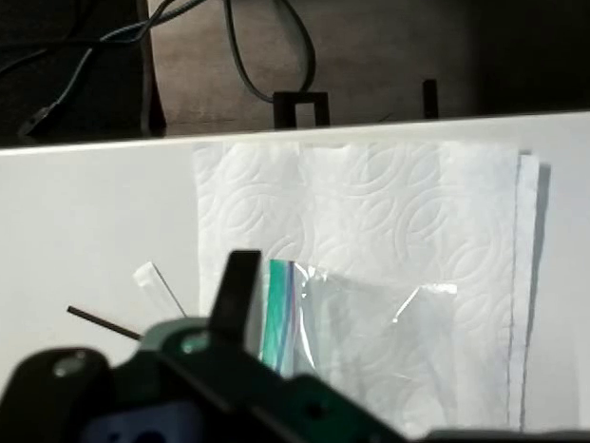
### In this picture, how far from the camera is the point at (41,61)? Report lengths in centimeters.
About 135.7 centimeters.

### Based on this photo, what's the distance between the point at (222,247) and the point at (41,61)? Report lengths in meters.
1.102 meters

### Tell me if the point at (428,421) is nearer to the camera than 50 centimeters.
yes

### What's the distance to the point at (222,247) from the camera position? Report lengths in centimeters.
Close to 40.3 centimeters.

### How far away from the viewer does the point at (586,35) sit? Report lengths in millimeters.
1067 millimeters.

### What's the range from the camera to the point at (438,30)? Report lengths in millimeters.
About 1100 millimeters.

